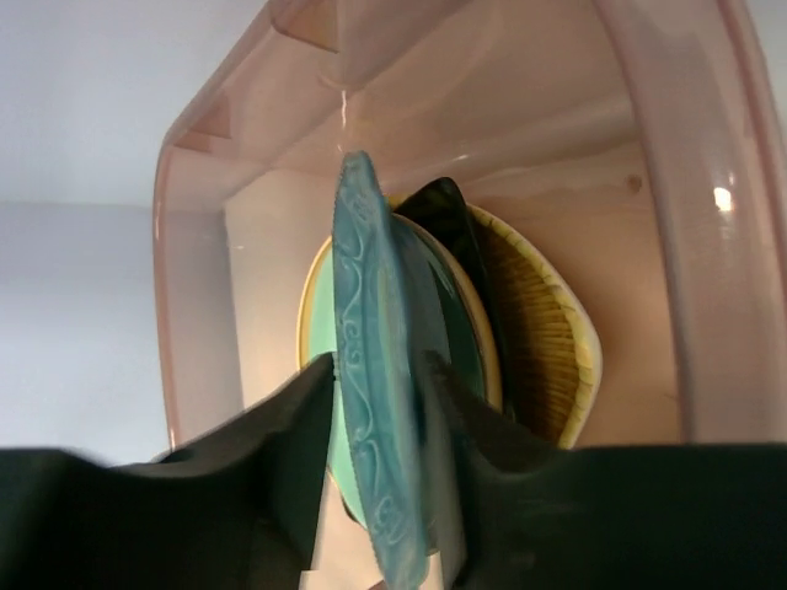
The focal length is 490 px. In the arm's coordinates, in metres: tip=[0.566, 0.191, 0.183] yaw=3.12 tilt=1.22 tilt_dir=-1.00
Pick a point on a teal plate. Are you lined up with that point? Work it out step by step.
Teal plate: at (375, 430)
Spot straight below the gripper: (378, 361)
Gap right in the image ≈ 0.011 m
Gap up in the image ≈ -0.018 m
Image right, in the arm's axes = (cos(yaw), sin(yaw)) = (cos(3.12), sin(3.12)) = (-1.000, 0.022)
Image up, in the arm's axes = (-sin(yaw), cos(yaw)) = (-0.022, -1.000)
Move = gap right × image right + gap up × image up = 0.011 × (-1.000, 0.022) + (-0.018) × (-0.022, -1.000) = (-0.011, 0.018) m
New position = tip + move = (0.566, 0.191) + (-0.011, 0.018) = (0.555, 0.209) m
Distance to move = √((-0.011)² + 0.018²) = 0.021 m
Lined up (within 0.02 m)? 0.021 ≥ 0.02, so no
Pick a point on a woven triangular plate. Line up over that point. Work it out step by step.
Woven triangular plate: at (541, 333)
Spot straight below the gripper: (378, 361)
Gap right in the image ≈ -0.012 m (measured parallel to the ground, though from here the point appears right of the landing spot)
Gap up in the image ≈ 0.005 m
Image right, in the arm's axes = (cos(yaw), sin(yaw)) = (cos(3.12), sin(3.12)) = (-1.000, 0.022)
Image up, in the arm's axes = (-sin(yaw), cos(yaw)) = (-0.022, -1.000)
Move = gap right × image right + gap up × image up = -0.012 × (-1.000, 0.022) + 0.005 × (-0.022, -1.000) = (0.012, -0.005) m
New position = tip + move = (0.566, 0.191) + (0.012, -0.005) = (0.578, 0.186) m
Distance to move = √(0.012² + (-0.005)²) = 0.013 m
Lined up to begin with (within 0.02 m)? 0.013 < 0.02, so yes
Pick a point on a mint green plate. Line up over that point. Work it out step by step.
Mint green plate: at (317, 320)
Spot straight below the gripper: (378, 361)
Gap right in the image ≈ -0.192 m
Gap up in the image ≈ 0.009 m
Image right, in the arm's axes = (cos(yaw), sin(yaw)) = (cos(3.12), sin(3.12)) = (-1.000, 0.022)
Image up, in the arm's axes = (-sin(yaw), cos(yaw)) = (-0.022, -1.000)
Move = gap right × image right + gap up × image up = -0.192 × (-1.000, 0.022) + 0.009 × (-0.022, -1.000) = (0.192, -0.013) m
New position = tip + move = (0.566, 0.191) + (0.192, -0.013) = (0.758, 0.178) m
Distance to move = √(0.192² + (-0.013)²) = 0.192 m
Lined up to begin with (within 0.02 m)? 0.192 ≥ 0.02, so no
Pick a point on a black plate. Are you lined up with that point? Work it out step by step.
Black plate: at (437, 203)
Spot straight below the gripper: (378, 361)
Gap right in the image ≈ -0.072 m (measured parallel to the ground, though from here the point appears right of the landing spot)
Gap up in the image ≈ 0.071 m
Image right, in the arm's axes = (cos(yaw), sin(yaw)) = (cos(3.12), sin(3.12)) = (-1.000, 0.022)
Image up, in the arm's axes = (-sin(yaw), cos(yaw)) = (-0.022, -1.000)
Move = gap right × image right + gap up × image up = -0.072 × (-1.000, 0.022) + 0.071 × (-0.022, -1.000) = (0.070, -0.073) m
New position = tip + move = (0.566, 0.191) + (0.070, -0.073) = (0.636, 0.118) m
Distance to move = √(0.070² + (-0.073)²) = 0.101 m
Lined up (within 0.02 m)? 0.101 ≥ 0.02, so no
